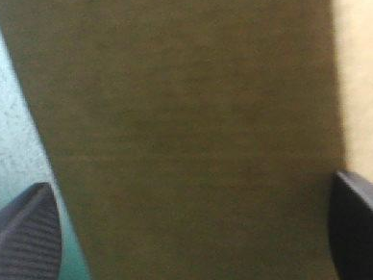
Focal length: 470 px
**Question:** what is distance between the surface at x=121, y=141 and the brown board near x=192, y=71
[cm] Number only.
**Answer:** 3

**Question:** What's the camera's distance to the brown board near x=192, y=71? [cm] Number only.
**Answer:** 12

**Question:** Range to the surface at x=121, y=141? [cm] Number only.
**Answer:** 14

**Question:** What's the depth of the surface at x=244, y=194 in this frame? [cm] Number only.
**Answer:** 13

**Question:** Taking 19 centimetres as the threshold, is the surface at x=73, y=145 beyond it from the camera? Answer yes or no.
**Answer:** no

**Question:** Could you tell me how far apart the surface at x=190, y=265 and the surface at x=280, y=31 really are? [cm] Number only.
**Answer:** 8

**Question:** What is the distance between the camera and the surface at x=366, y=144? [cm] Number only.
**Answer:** 13

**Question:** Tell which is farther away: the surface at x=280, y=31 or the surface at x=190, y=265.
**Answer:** surface at x=190, y=265

